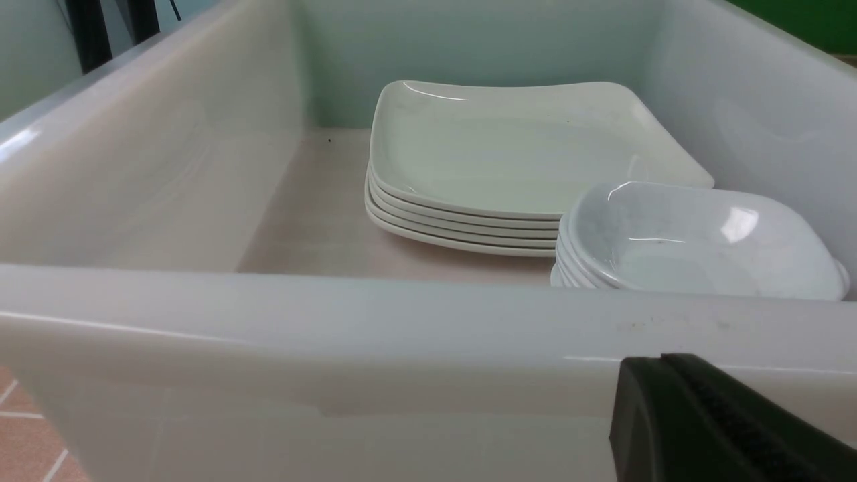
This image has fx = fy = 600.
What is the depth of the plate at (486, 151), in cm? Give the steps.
True size ≈ 23.6 cm
Edges: (369, 149), (686, 152)
Size in the image = √((686 − 369)² + (152 − 149)²) = 317 px
Depth = focal length × true size / size in the image = 600 × 23.6 / 317 = 44.7 cm
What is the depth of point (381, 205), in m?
0.390
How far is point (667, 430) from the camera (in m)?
0.087
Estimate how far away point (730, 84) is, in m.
0.429
